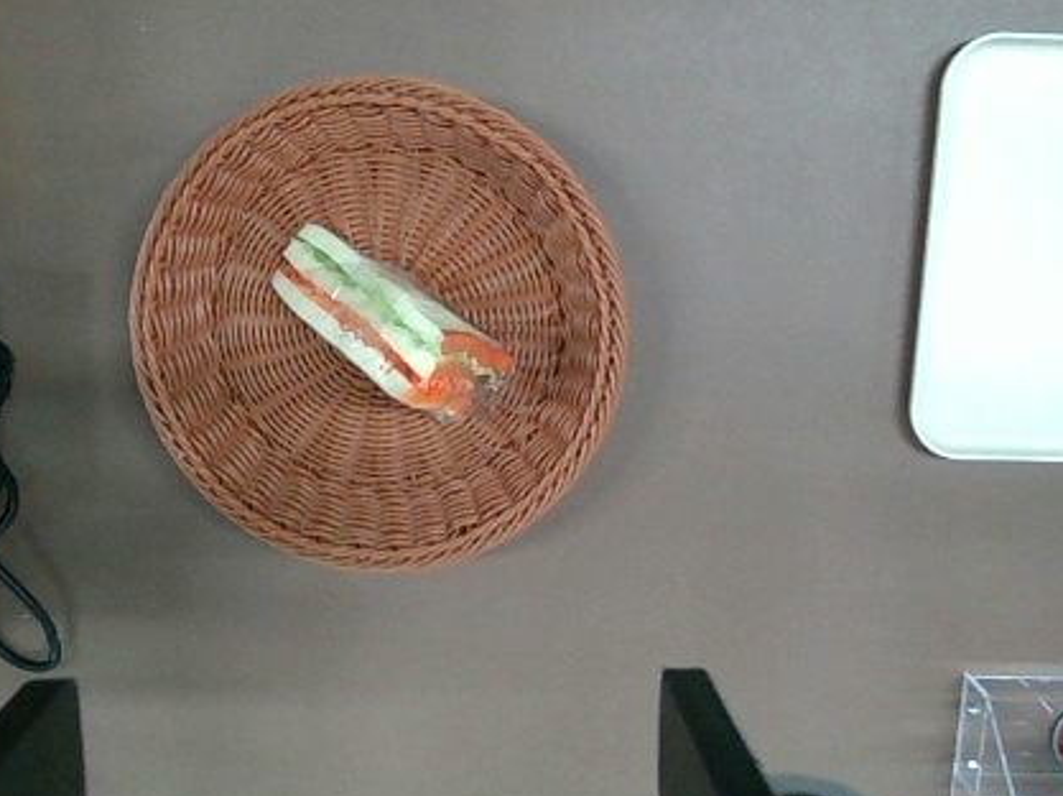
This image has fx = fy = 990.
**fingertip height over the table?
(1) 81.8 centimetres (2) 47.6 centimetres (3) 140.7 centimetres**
2

